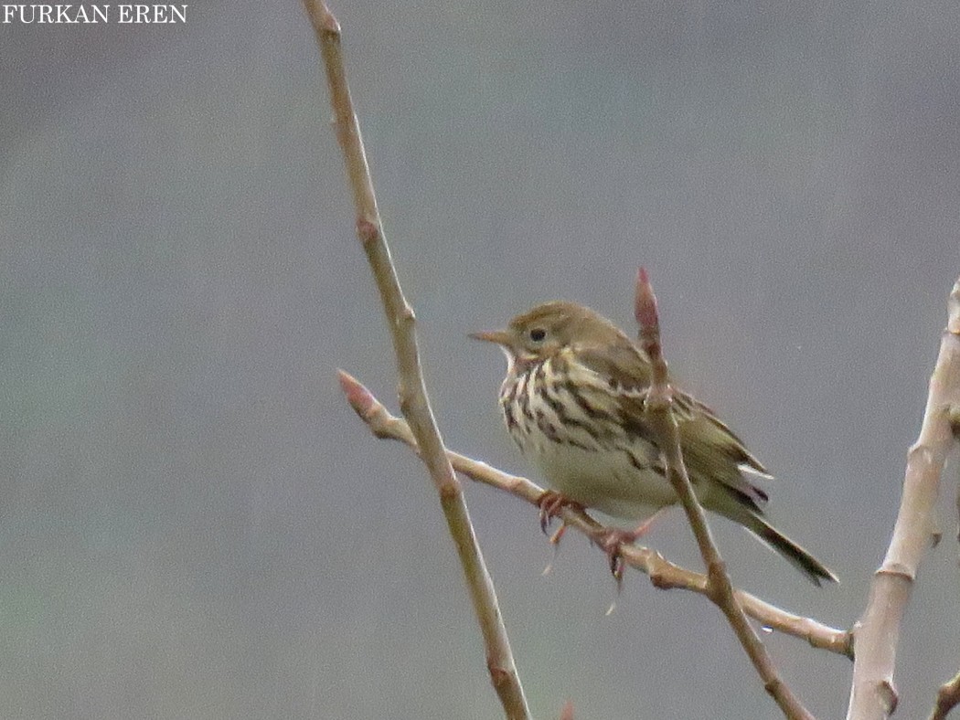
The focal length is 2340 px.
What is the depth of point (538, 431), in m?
0.84
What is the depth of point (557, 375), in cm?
86.6
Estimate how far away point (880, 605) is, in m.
0.51
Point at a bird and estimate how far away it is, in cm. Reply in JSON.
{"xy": [614, 433], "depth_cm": 82.9}
